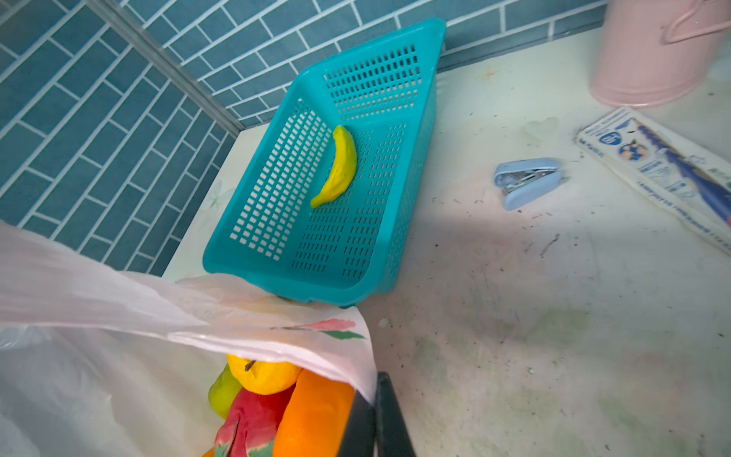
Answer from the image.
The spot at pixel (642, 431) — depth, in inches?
I'd estimate 7.1 inches.
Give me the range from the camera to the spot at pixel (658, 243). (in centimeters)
I'd estimate 21.8 centimeters.
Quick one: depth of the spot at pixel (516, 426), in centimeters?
Somewhere near 21.0 centimeters.
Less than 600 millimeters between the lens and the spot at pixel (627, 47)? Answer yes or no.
Yes.
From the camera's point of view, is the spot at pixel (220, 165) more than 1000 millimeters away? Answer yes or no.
No.
